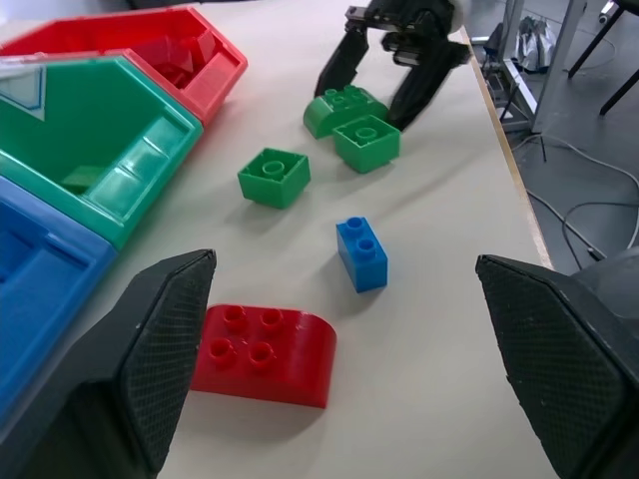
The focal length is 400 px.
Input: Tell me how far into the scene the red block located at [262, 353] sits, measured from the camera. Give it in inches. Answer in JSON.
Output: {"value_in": 5.7}
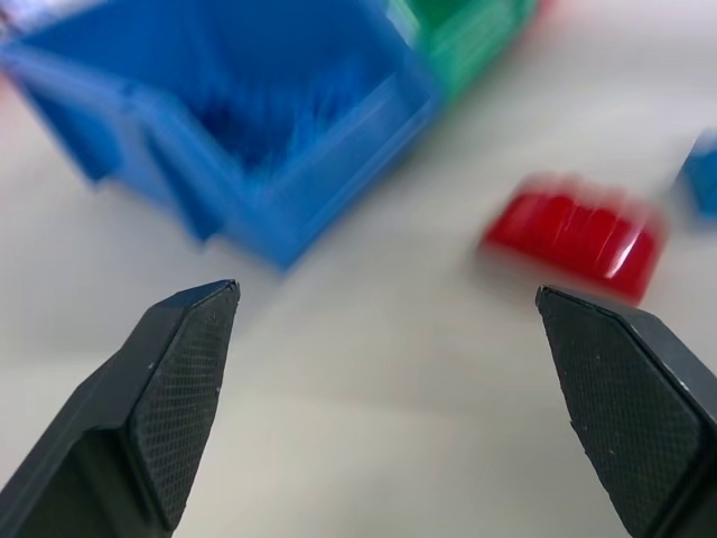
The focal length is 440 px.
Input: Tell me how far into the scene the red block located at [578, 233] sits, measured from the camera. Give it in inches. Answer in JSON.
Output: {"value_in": 6.3}
